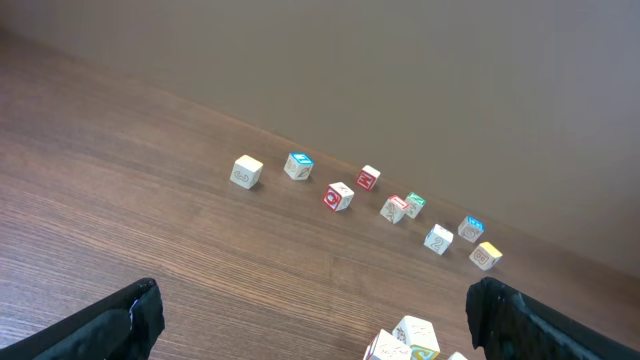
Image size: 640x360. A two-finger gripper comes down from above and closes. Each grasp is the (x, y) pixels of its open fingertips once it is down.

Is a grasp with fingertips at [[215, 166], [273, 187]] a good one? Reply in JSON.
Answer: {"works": true}

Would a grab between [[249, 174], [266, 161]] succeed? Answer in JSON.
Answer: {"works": false, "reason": "finger_hits_object"}

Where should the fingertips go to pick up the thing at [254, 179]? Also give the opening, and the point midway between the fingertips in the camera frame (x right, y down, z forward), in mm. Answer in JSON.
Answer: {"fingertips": [[222, 177], [264, 177]], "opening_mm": 62, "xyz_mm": [-104, -4, 436]}

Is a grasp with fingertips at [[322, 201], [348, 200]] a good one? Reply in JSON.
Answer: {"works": true}

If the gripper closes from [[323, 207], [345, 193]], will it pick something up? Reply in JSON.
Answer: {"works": true}

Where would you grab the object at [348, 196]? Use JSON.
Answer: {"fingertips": [[311, 190], [360, 212]]}

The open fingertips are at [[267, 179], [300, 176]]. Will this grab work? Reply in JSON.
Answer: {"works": false, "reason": "finger_hits_object"}

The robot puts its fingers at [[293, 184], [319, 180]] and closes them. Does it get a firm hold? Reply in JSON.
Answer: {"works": false, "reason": "misses"}

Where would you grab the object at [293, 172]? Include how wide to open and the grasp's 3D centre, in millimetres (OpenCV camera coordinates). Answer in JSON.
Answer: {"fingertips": [[279, 163], [314, 178]], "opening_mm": 59, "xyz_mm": [-39, -15, 509]}

